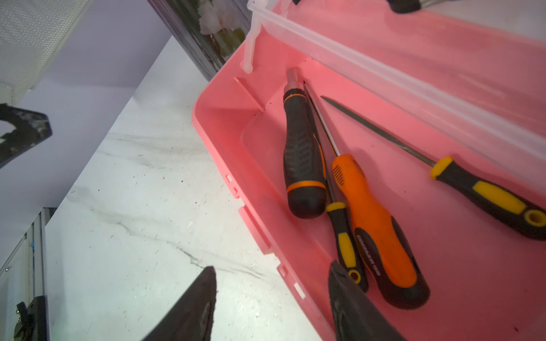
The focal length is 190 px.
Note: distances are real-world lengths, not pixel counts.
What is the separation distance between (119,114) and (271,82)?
0.434 meters

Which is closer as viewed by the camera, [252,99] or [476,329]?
[476,329]

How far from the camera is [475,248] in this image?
0.389 ft

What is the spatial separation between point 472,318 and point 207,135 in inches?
8.45

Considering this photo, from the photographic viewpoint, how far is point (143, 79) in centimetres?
45.2

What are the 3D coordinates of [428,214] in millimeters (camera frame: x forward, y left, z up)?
(133, -111, -30)

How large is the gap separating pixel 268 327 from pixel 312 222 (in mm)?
92

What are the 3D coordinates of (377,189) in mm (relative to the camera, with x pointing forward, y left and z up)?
(152, -86, -16)

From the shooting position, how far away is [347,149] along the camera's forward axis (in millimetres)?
171

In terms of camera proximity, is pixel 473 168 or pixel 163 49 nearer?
pixel 473 168

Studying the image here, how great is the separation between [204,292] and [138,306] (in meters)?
0.233

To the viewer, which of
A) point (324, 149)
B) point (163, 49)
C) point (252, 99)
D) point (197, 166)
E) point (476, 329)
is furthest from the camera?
point (163, 49)

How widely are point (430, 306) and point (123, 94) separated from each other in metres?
0.598

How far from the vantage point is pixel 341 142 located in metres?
0.175

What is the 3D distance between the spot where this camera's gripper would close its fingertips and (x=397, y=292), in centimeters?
8.3

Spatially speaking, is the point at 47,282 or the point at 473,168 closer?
the point at 473,168

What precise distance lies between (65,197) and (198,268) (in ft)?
1.358

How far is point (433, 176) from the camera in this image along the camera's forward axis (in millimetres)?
135

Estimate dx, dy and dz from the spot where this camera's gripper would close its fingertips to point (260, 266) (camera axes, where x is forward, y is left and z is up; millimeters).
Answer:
(88, 9, -38)

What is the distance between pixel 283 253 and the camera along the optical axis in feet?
0.385

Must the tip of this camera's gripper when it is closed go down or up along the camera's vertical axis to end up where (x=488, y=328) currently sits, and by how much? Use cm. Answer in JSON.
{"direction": "down", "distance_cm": 3.5}

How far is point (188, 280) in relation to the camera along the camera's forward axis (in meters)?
0.215

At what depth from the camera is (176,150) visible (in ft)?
0.966

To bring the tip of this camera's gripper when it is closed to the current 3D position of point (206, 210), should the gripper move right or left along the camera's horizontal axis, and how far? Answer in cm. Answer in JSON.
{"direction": "left", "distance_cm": 7.7}

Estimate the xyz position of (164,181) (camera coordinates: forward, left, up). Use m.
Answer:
(0.285, 0.156, -0.019)

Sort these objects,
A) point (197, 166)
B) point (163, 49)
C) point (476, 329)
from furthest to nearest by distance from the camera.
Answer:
point (163, 49) > point (197, 166) > point (476, 329)

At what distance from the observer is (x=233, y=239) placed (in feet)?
0.674
